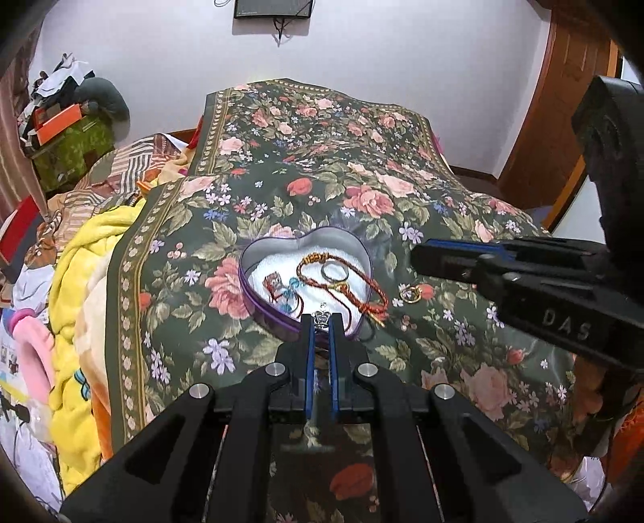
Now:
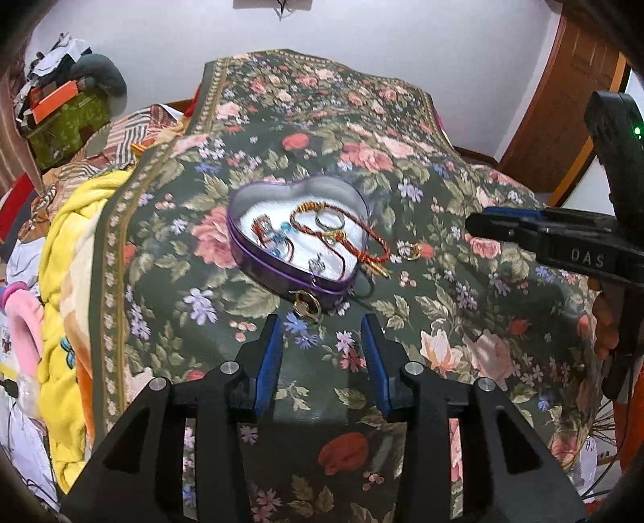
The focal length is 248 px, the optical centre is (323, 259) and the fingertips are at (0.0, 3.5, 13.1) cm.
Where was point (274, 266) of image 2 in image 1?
[286, 322]
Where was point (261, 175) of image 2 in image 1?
[267, 222]
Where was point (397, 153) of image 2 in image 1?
[397, 192]
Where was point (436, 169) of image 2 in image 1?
[435, 207]
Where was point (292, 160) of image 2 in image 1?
[297, 206]
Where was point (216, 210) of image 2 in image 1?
[227, 260]
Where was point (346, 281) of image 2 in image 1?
[352, 333]
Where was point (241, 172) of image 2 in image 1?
[248, 220]
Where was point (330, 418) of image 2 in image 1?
[339, 451]
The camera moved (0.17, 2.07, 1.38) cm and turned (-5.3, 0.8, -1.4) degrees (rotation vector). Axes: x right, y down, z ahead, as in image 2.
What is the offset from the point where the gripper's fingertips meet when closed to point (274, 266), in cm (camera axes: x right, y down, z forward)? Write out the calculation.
Same point in image 1: (286, 322)
Lens distortion: small
Without the rotation = (286, 322) rotated by (5.3, -0.8, 1.4) degrees = (282, 297)
Shift in y = 297 − 266 = 31 px
Pixels from centre = 297 − 259 = 38 px
Depth = (focal length × move down − pixels from centre × move ahead) ÷ shift = (248 × 2.07 − 38 × 1.38) ÷ 31 = (513.36 − 52.44) ÷ 31 = 460.92 ÷ 31 = 14.9 cm
Right of the camera = (x − centre x) × depth ÷ focal length = (274 − 323) × 14.9 ÷ 248 = -2.9 cm
Down from the camera = (y − centre y) × depth ÷ focal length = (266 − 259) × 14.9 ÷ 248 = 0.4 cm
From the fingertips = (right, down, depth) − fingertips = (-2.9, 0.4, 14.9) − (0.0, 3.5, 13.1) = (-2.9, -3.1, 1.8) cm
If I closed now, would that point be between the fingertips? no
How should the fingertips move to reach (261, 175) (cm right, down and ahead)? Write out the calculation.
Same point in image 1: (267, 222)
Lens distortion: too large to triangulate
Depth ≈ 22.3 cm
Right of the camera ≈ -6.0 cm
Down from the camera ≈ -8.1 cm
From the fingertips = (right, down, depth) − fingertips = (-6.0, -8.1, 22.3) − (0.0, 3.5, 13.1) = (-6.0, -11.6, 9.2) cm
If I closed now, would that point be between the fingertips? no
